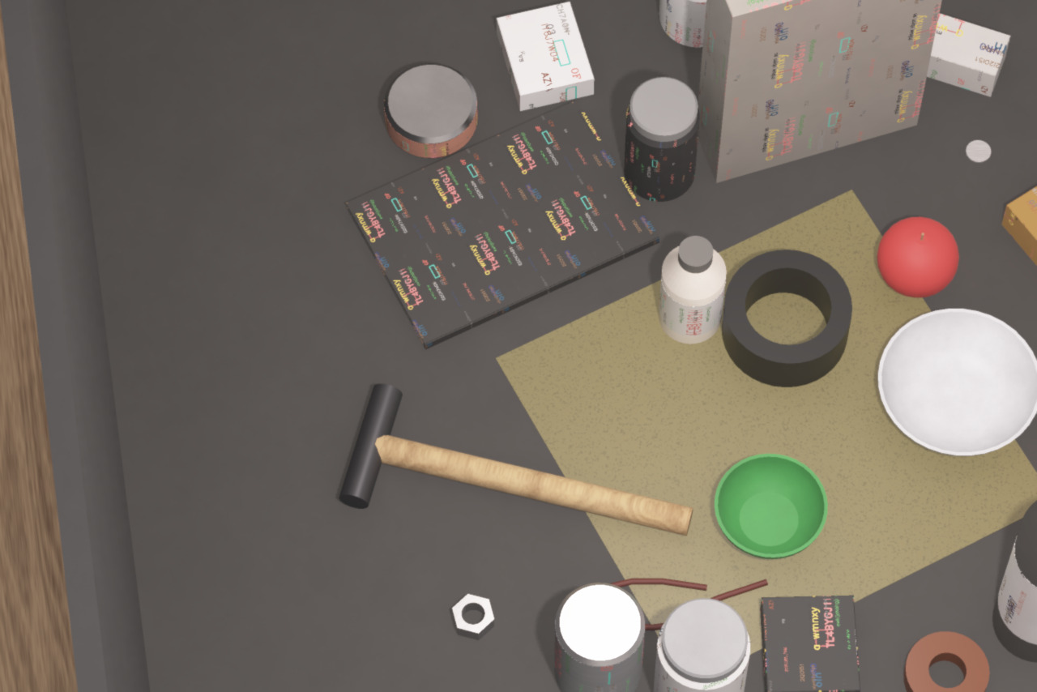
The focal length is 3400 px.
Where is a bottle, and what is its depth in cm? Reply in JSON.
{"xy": [692, 291], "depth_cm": 294.8}
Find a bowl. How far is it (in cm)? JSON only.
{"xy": [770, 506], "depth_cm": 295.4}
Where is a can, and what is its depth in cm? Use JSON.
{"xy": [430, 110], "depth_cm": 309.7}
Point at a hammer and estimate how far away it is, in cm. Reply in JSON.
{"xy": [488, 474], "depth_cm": 294.6}
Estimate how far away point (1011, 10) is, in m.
3.183
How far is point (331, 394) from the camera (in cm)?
300.8
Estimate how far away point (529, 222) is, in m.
3.073
